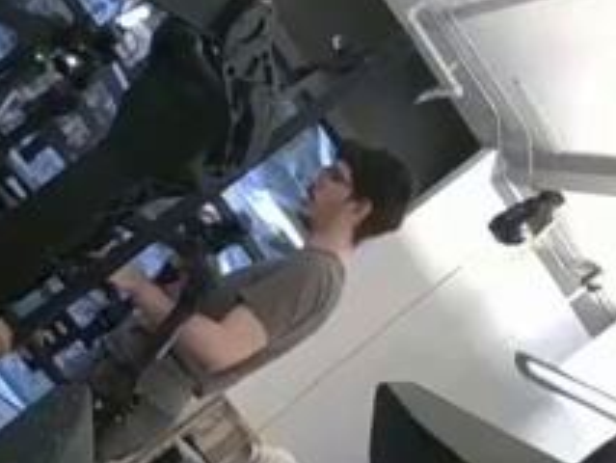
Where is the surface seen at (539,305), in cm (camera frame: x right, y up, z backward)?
(115.3, -38.1, -501.6)

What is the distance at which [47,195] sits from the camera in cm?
56.7

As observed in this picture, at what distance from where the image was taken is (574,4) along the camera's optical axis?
4.078 m

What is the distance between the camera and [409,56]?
512.8cm

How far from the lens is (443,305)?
4926 millimetres

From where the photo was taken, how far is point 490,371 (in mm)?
4893

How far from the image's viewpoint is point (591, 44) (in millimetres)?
4167

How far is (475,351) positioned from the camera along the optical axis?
4907 mm

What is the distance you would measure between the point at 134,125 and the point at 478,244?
4528 millimetres

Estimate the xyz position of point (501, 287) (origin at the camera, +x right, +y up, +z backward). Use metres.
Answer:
(0.961, -0.292, -4.985)

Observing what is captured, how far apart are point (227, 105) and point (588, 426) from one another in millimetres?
4471

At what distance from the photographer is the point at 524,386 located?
16.081 feet

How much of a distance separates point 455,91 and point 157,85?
4719mm

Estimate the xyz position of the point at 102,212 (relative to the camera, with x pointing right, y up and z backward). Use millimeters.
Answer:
(-126, 12, -562)

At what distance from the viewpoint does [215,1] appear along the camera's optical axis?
48.9 cm
